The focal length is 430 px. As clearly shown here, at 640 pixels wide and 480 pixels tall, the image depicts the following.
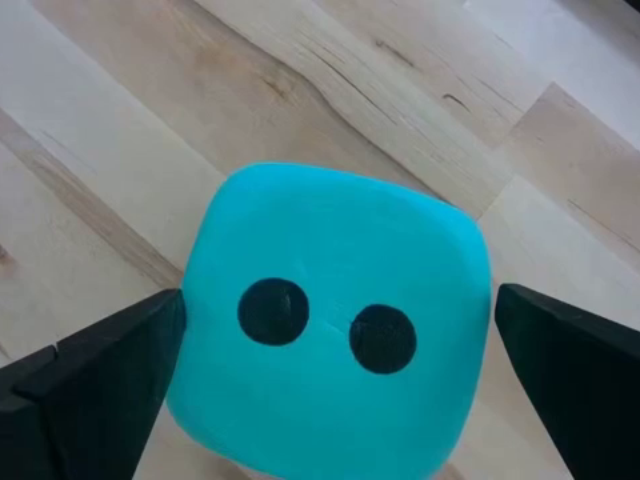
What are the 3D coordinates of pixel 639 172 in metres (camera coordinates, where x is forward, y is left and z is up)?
(0.198, -0.144, 0.030)

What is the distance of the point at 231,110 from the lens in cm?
19.5

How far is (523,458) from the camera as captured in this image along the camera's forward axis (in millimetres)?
185

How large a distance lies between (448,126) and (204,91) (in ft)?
0.366

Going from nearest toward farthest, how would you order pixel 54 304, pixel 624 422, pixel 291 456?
pixel 624 422 < pixel 291 456 < pixel 54 304

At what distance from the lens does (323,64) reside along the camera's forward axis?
19.8 cm

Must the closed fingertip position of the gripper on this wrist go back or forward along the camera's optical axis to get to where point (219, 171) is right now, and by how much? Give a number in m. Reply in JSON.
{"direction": "forward", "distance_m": 0.083}

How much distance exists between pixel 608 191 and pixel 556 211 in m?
0.026

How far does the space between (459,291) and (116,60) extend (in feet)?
0.594

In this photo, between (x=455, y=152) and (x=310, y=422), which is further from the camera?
(x=455, y=152)

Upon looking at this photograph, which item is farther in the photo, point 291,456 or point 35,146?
point 35,146

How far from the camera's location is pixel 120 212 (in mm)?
189

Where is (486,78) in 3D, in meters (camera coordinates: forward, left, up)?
(0.200, -0.076, 0.074)

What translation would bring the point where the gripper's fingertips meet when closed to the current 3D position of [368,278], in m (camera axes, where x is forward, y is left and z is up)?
(0.001, -0.004, 0.008)

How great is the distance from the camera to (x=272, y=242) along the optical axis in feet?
0.362

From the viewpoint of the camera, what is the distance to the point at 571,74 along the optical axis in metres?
0.201

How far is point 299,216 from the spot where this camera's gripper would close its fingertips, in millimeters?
27

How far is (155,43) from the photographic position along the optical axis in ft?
0.645

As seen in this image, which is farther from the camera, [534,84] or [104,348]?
[534,84]

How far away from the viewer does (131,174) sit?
0.191 metres

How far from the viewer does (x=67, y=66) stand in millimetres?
194

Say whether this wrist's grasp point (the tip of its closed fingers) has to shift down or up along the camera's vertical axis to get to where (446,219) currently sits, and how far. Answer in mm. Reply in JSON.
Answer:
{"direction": "up", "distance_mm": 23}

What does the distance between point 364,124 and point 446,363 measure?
121 millimetres

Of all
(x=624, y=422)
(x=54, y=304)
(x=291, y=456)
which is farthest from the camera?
(x=54, y=304)

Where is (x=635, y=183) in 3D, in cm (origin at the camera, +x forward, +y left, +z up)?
(19.7, -14.2, 2.5)

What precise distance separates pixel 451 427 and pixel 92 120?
0.188m
